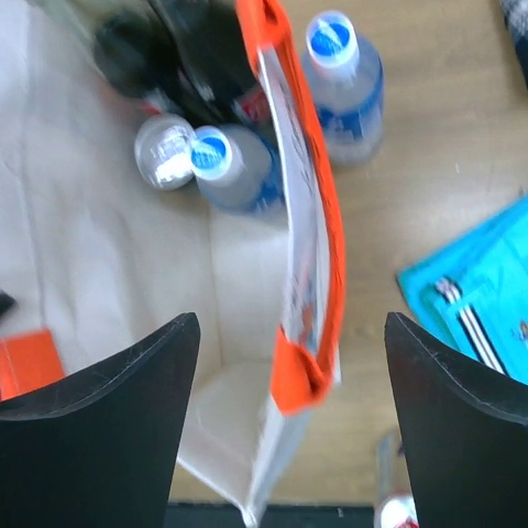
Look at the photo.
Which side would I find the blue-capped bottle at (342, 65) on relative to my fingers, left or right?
Right.
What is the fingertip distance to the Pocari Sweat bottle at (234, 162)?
Approximately 15.6 centimetres.
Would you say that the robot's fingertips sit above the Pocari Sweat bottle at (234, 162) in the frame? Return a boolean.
False.
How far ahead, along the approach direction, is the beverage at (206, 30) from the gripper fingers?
Approximately 18.3 centimetres.
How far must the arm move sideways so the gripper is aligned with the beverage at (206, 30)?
5.1 centimetres left.
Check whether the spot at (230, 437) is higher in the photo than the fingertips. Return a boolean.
False.
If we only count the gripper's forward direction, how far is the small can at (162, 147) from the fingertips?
Approximately 20.9 centimetres.
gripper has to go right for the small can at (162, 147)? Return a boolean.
False
